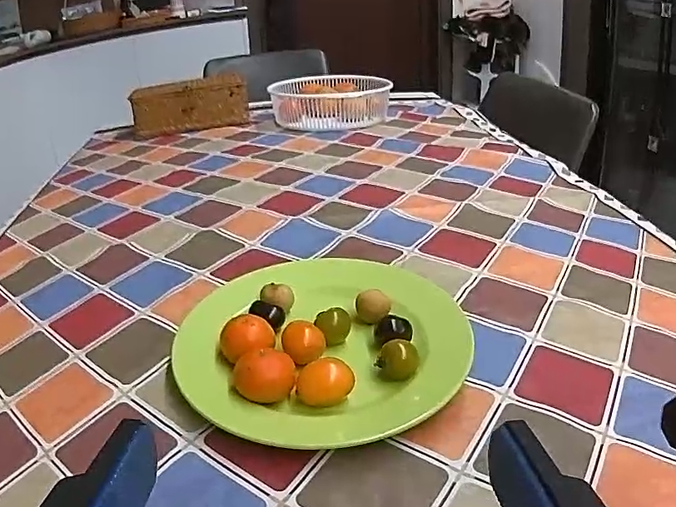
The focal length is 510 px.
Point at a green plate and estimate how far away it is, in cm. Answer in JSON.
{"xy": [380, 407], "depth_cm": 31.9}
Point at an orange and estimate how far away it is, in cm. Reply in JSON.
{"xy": [265, 373], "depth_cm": 32.3}
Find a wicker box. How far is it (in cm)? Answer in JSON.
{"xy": [201, 102], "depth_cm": 102.1}
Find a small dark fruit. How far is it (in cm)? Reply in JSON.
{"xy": [265, 309], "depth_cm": 39.8}
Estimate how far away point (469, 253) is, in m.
0.515
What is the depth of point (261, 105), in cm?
123.1
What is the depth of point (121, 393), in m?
0.358
